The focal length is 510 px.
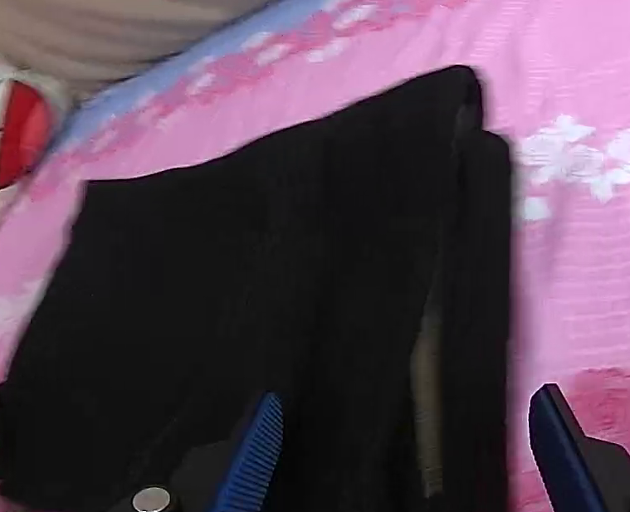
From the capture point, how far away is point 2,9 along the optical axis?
0.612 meters

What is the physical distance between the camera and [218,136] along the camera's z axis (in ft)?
1.372

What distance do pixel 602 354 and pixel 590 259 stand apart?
1.57 inches

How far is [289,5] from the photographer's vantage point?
0.536 meters

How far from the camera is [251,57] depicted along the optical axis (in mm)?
498

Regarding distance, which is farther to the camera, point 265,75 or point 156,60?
point 156,60

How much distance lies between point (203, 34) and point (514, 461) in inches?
26.01

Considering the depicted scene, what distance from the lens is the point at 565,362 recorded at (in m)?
0.144

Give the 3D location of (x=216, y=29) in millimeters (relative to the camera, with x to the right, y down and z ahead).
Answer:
(-141, -301, 632)

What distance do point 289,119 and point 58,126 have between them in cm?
67.7

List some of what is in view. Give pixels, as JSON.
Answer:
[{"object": "pants", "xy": [279, 294]}]

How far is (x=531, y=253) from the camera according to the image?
0.584ft

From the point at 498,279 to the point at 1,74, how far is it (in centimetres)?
90.4

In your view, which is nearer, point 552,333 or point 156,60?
point 552,333

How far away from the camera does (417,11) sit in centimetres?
35.7

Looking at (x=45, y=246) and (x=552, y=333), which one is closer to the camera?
(x=552, y=333)

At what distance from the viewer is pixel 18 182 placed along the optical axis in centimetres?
77.8

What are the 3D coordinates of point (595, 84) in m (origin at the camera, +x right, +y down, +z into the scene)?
(0.134, -0.086, 0.213)
